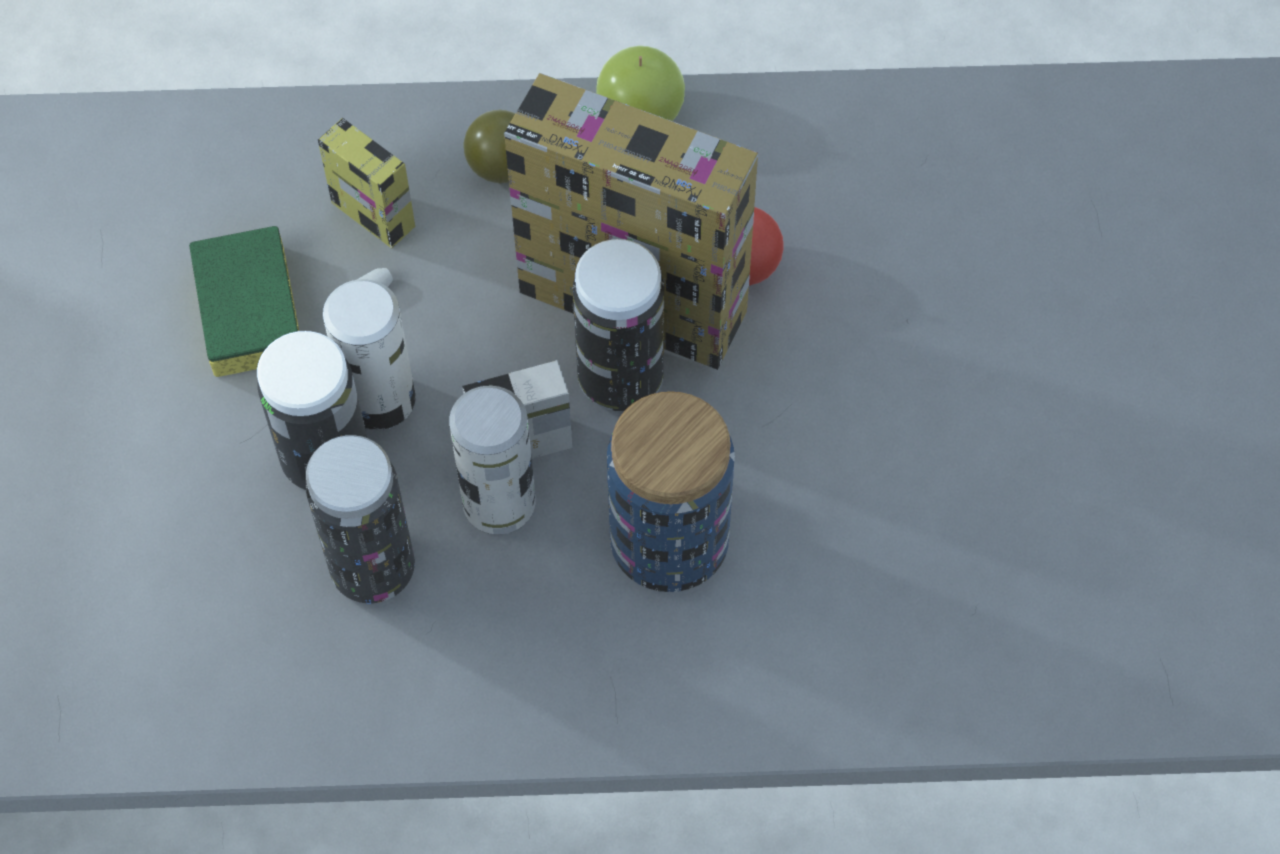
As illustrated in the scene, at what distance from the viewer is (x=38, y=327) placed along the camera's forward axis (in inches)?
68.80

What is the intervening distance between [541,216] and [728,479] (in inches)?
9.97

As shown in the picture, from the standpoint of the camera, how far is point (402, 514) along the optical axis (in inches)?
61.71

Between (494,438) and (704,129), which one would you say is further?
(704,129)

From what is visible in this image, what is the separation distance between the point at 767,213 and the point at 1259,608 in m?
0.48

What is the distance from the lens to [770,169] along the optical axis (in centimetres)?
181.3

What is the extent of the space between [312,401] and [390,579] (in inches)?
5.51

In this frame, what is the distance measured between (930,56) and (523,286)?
1189mm

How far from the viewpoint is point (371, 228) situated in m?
1.78

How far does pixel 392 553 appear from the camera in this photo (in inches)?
62.22

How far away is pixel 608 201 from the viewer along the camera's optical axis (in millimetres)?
1591

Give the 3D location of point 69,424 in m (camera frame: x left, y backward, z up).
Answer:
(0.424, -1.708, 0.002)

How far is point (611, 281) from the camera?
1593 millimetres

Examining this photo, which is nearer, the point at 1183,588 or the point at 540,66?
the point at 1183,588

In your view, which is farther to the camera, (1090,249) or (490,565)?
(1090,249)

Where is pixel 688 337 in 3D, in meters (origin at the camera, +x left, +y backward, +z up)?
(-0.036, -1.704, 0.066)

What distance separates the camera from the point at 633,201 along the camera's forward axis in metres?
1.58
